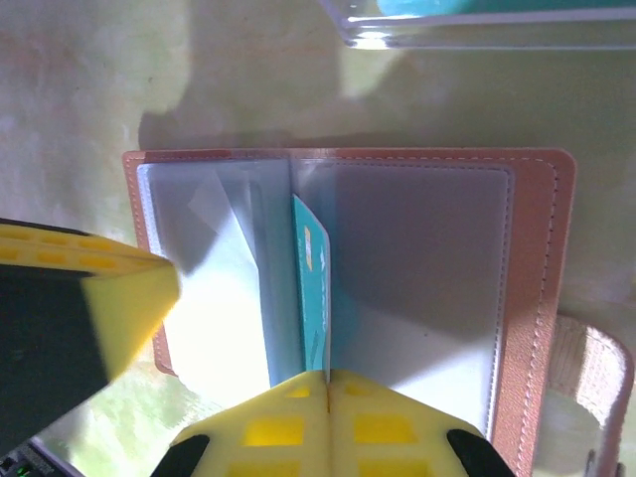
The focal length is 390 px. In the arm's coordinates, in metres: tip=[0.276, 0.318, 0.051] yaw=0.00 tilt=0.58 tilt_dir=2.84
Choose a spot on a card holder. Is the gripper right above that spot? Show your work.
Card holder: pixel (449, 236)
Spot straight below the gripper: (382, 331)
Gap right in the image ~ 0.018 m
Gap up in the image ~ 0.032 m
Image right, in the arm's axes = (cos(yaw), sin(yaw)) = (cos(0.00), sin(0.00)) = (1.000, 0.000)
Image up, in the arm's axes = (-sin(yaw), cos(yaw)) = (0.000, 1.000)
Move = gap right * image right + gap up * image up = 0.018 * (1.000, 0.000) + 0.032 * (0.000, 1.000) = (0.018, 0.032) m
Target = tip + move = (0.276, 0.318) + (0.018, 0.032) = (0.294, 0.350) m
Length of the move = sqrt(0.018**2 + 0.032**2) = 0.037 m
Lined up (within 0.02 m)? 0.037 >= 0.02, so no
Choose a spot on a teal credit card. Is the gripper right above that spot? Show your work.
Teal credit card: pixel (312, 238)
Spot straight below the gripper: (382, 331)
Gap right in the image ~ -0.018 m
Gap up in the image ~ 0.030 m
Image right, in the arm's axes = (cos(yaw), sin(yaw)) = (cos(0.00), sin(0.00)) = (1.000, 0.000)
Image up, in the arm's axes = (-sin(yaw), cos(yaw)) = (0.000, 1.000)
Move = gap right * image right + gap up * image up = -0.018 * (1.000, 0.000) + 0.030 * (0.000, 1.000) = (-0.018, 0.030) m
Target = tip + move = (0.276, 0.318) + (-0.018, 0.030) = (0.258, 0.348) m
Length of the move = sqrt((-0.018)**2 + 0.030**2) = 0.035 m
Lined up (within 0.02 m)? 0.035 >= 0.02, so no
